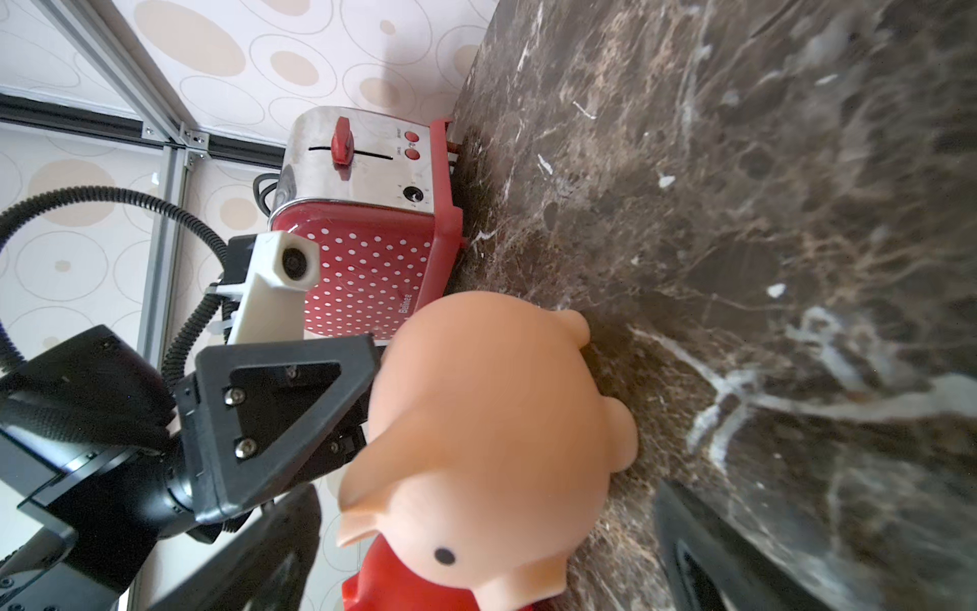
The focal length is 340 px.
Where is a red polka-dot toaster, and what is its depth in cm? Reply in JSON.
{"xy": [364, 183], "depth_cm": 33.2}
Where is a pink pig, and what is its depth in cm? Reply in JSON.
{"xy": [500, 531], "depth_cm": 10.6}
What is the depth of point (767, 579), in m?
0.062
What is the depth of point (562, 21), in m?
0.214
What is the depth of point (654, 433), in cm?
13.3
